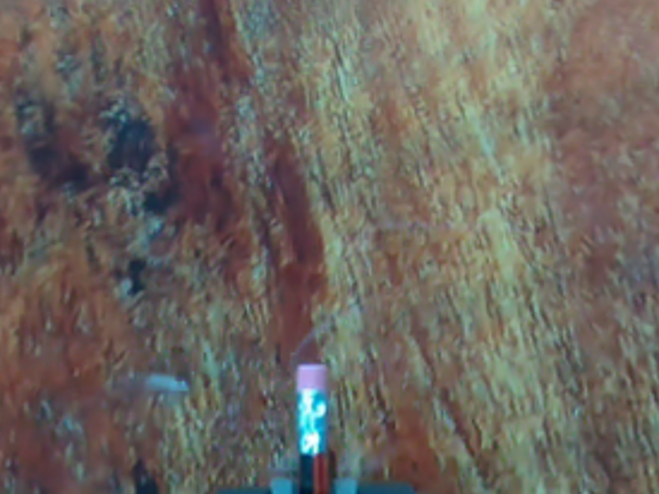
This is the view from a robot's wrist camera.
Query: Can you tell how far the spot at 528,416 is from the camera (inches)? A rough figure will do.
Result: 10
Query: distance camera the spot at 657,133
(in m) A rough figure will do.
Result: 0.26
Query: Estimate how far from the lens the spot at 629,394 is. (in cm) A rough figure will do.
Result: 26
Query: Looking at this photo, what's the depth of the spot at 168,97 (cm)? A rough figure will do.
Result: 27
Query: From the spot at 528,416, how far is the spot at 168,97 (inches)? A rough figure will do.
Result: 5
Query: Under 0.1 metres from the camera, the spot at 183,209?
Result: no
